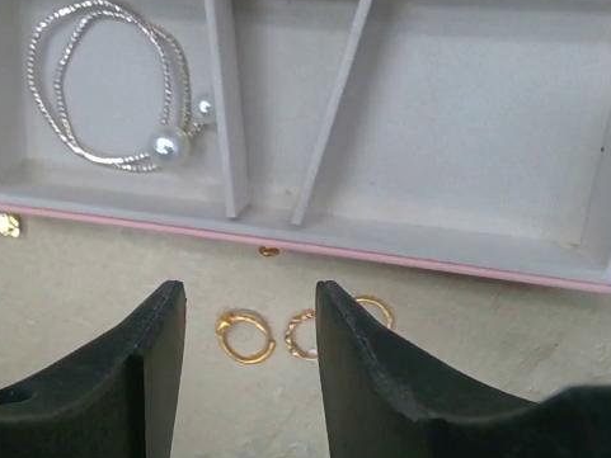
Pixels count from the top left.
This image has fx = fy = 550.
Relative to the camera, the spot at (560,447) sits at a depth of 1.5 inches.
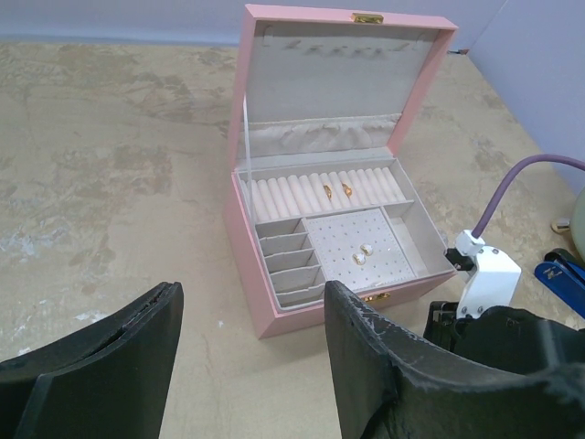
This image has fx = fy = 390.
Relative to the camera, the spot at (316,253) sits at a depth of 16.5 inches.
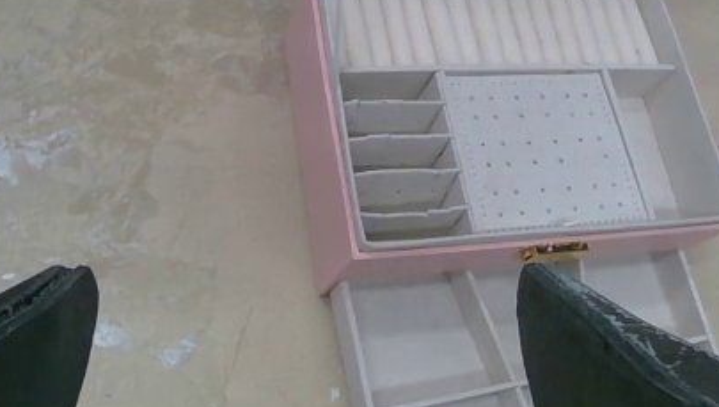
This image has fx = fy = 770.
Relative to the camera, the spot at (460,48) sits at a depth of 17.2 inches.
